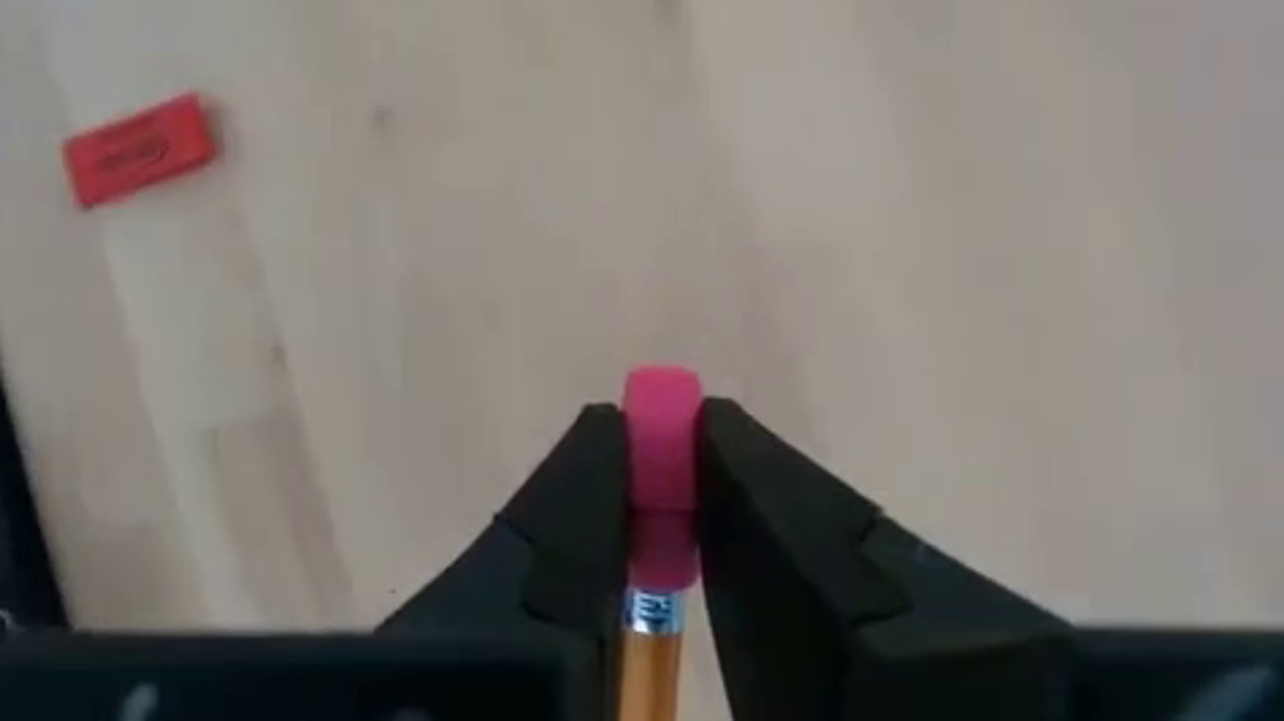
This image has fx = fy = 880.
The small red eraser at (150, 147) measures 21 millimetres across.
